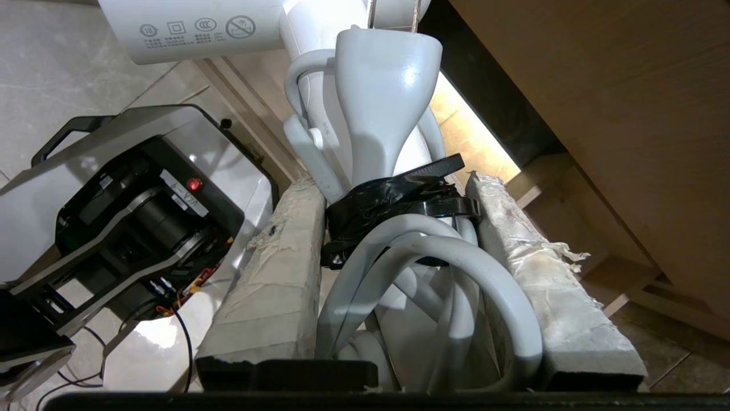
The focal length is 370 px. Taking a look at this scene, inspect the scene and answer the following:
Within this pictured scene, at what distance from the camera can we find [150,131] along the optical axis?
0.655 meters

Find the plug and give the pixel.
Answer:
[387,102]

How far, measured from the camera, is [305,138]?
0.124 m

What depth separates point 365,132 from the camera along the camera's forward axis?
11.3cm

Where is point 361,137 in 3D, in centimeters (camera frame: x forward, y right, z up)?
(11.4, -0.1, 2.1)

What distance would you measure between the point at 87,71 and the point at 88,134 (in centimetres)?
31.0

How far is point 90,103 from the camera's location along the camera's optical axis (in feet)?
2.767

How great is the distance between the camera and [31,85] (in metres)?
0.843

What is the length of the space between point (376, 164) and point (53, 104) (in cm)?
105.1

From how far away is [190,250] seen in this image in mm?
732

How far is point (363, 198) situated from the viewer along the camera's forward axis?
0.112m

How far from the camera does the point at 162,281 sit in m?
0.732

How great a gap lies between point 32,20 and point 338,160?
3.682ft

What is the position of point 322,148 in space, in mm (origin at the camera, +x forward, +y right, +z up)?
(129, -15, 20)
